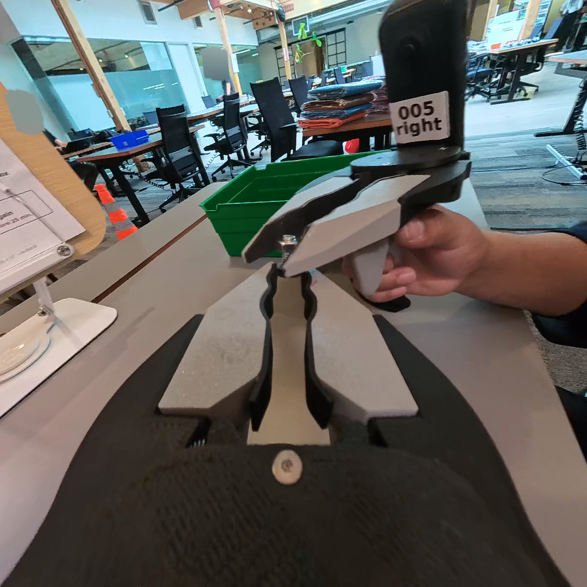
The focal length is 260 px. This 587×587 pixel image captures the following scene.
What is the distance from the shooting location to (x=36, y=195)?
276 millimetres

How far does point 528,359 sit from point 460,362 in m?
0.055

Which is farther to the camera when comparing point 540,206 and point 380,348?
point 540,206

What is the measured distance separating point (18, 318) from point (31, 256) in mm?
254

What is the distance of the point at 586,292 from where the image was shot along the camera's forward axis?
0.227 m

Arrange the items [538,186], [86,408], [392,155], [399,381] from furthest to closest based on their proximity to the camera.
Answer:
[538,186], [86,408], [392,155], [399,381]

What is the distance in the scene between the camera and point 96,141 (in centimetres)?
392.3

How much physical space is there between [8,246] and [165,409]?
1.086ft

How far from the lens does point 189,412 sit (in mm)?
64

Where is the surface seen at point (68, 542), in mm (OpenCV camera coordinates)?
(-37, 40, 42)

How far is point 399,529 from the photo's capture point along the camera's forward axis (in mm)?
43

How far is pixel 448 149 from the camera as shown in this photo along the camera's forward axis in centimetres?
17.0

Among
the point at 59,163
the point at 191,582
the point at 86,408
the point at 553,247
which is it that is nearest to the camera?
the point at 191,582

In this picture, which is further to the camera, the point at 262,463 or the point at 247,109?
the point at 247,109

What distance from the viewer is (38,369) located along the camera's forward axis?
320mm

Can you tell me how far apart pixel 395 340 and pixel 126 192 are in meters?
3.272

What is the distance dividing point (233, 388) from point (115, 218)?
6.673ft

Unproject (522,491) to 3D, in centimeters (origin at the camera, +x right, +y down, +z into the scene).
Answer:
(14.7, 12.7, 16.8)

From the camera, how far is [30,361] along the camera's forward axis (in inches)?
12.83

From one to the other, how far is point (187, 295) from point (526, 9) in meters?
7.481

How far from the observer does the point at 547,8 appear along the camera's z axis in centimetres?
438.0

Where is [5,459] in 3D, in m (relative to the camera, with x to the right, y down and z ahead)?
(-0.272, 0.157, 0.241)

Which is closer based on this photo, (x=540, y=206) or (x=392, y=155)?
(x=392, y=155)
